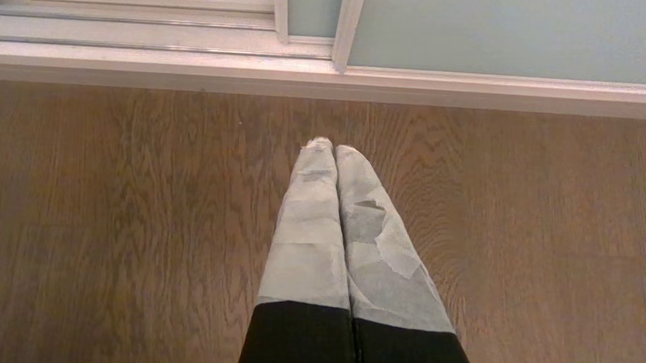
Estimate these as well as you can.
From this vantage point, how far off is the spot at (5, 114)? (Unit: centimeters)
64.6 centimeters

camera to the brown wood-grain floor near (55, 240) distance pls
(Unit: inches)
24.3 inches

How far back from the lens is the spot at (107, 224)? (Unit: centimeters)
63.2 centimeters

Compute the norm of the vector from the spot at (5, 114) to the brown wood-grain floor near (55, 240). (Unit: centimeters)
22.1 centimeters

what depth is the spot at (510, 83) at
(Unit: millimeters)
648 millimeters

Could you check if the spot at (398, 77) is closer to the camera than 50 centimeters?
nope

